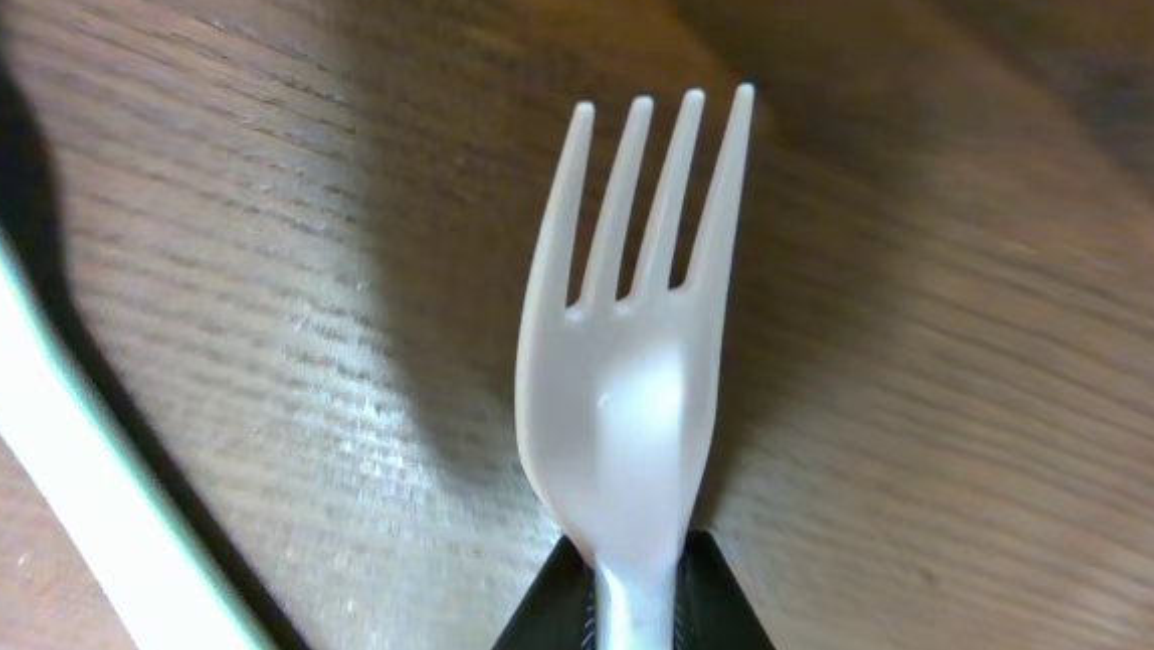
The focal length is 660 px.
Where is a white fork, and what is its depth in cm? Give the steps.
Position in the image: (620, 357)
Opposite edges: (517, 372), (717, 396)
Size in pixels = √((717 − 517)² + (396 − 372)²) = 201 px
True size ≈ 2.6 cm
Depth = focal length × true size ÷ size in pixels = 660 × 2.6 ÷ 201 = 8.5 cm
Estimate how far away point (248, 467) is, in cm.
9.4
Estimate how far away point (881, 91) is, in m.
0.070
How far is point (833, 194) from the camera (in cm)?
7.6
